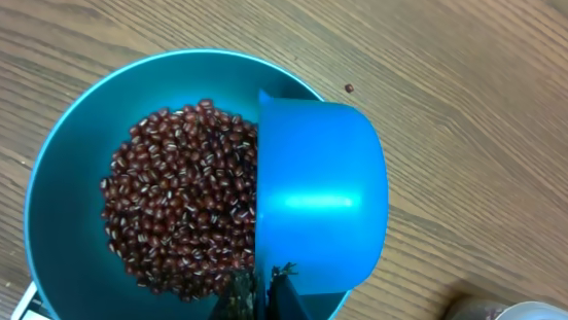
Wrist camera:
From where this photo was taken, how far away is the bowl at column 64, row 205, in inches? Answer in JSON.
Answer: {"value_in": 6.4}
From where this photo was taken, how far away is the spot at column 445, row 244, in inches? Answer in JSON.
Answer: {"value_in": 12.3}
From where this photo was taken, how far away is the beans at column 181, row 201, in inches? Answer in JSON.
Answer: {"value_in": 7.9}
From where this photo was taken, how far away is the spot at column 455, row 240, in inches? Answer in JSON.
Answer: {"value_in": 12.4}
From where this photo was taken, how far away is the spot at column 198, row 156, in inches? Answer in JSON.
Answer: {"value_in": 8.1}
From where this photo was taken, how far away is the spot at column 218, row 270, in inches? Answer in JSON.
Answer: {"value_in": 8.2}
